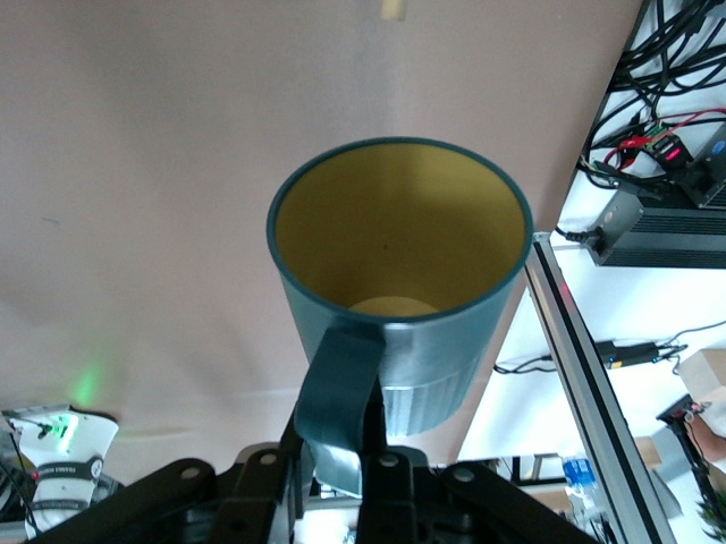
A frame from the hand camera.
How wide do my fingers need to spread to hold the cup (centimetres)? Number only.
6.7
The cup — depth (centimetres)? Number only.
19.1
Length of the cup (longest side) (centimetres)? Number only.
11.4
